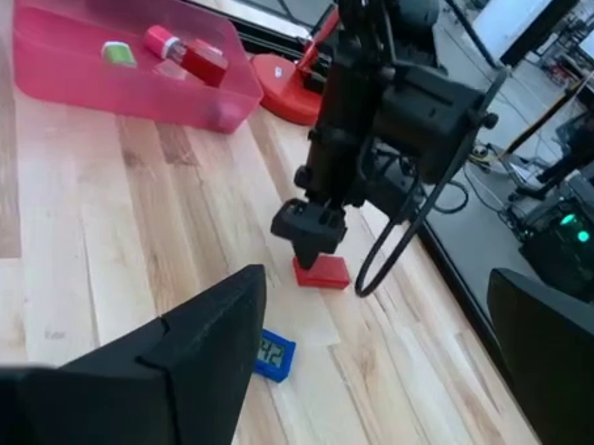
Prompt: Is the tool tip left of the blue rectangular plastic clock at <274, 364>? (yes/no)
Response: no

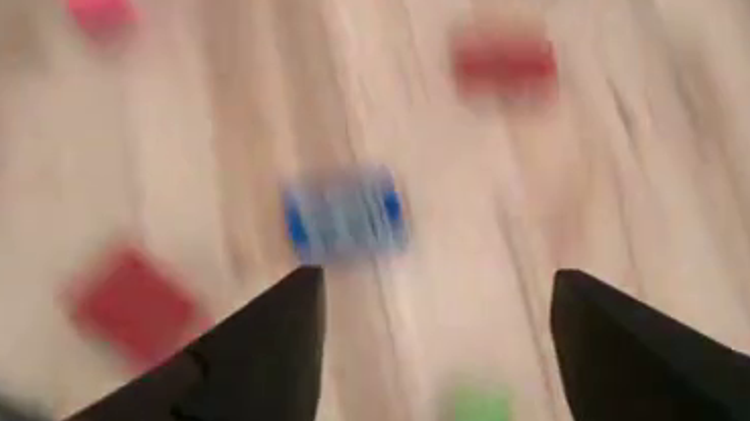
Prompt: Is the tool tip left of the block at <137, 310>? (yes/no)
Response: no

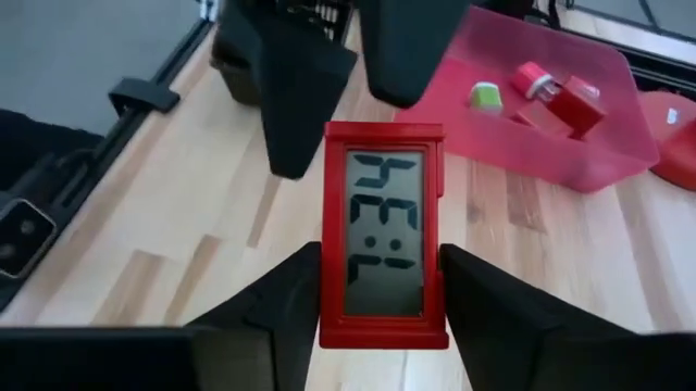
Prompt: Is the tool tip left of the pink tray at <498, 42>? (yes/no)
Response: yes

